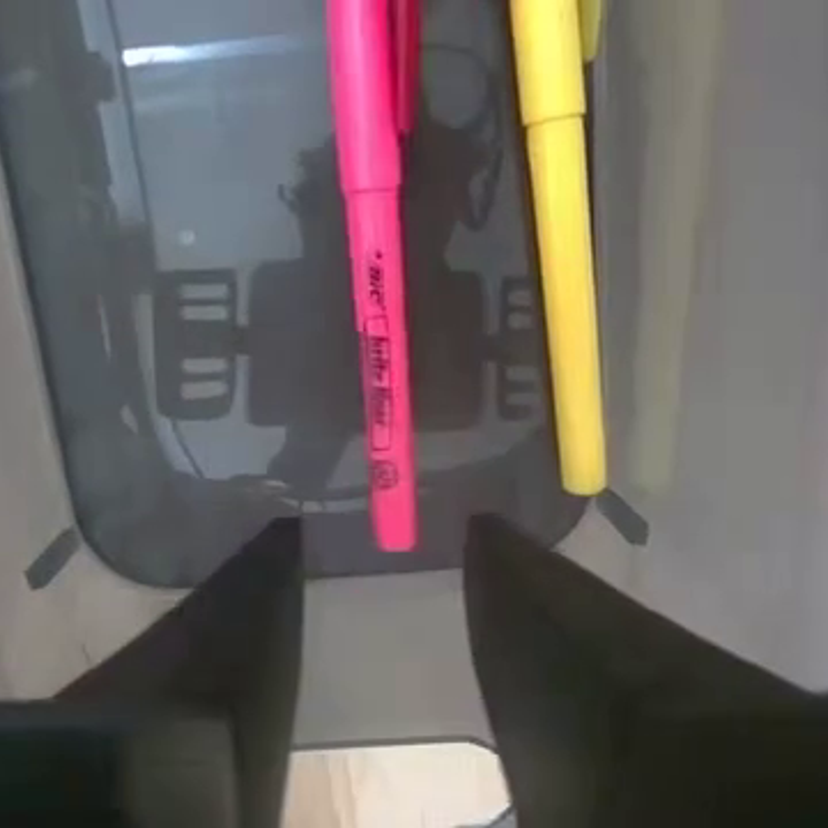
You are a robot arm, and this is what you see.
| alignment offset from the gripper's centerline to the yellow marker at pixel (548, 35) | Right 3.1 centimetres, up 7.3 centimetres. |
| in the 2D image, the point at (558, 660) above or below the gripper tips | Below. |
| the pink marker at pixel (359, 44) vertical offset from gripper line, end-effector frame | Up 7.0 centimetres. |
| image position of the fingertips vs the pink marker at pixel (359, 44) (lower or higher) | Lower. |
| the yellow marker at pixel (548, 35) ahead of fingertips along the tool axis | 5.3 centimetres. |
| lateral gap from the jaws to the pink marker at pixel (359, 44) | Left 0.3 centimetres. |
